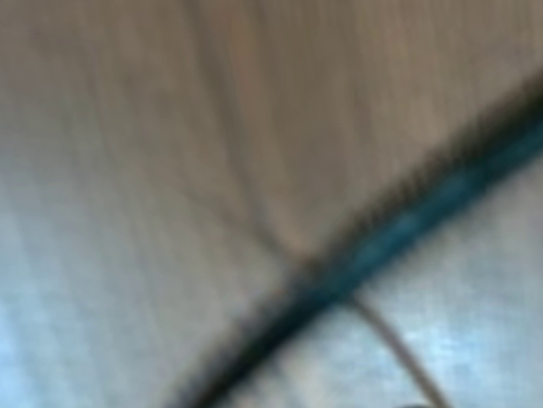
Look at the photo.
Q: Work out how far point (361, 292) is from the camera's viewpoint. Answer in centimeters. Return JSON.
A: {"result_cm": 20}
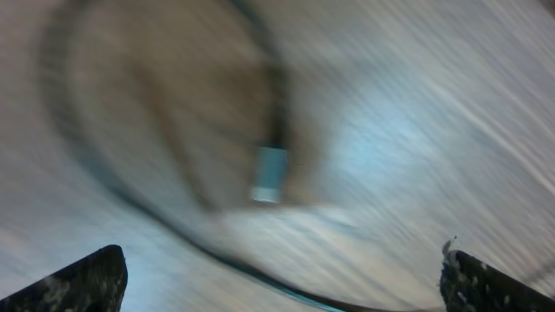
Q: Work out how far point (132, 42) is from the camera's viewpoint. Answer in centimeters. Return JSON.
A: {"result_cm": 15}
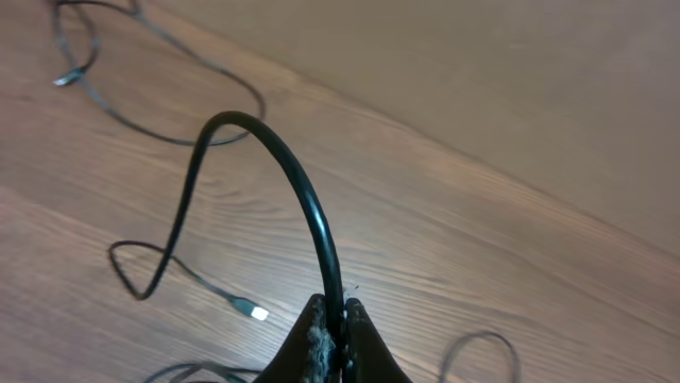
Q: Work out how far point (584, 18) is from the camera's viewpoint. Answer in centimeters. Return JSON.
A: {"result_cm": 41}
